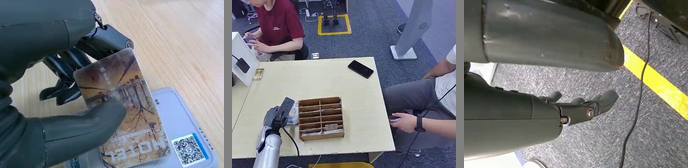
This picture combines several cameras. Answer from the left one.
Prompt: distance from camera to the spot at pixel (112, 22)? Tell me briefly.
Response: Around 29.5 cm.

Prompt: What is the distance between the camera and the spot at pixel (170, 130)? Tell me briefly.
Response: Roughly 17.0 cm.

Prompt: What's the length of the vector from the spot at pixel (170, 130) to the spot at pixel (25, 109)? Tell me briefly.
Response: I get 17.8 cm.

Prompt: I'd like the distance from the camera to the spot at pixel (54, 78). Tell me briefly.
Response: Close to 21.4 cm.

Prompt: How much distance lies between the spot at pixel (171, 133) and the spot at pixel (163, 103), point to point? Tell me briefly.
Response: 4.0 cm or so.

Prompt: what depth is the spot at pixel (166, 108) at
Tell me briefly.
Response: That's 18.7 cm.

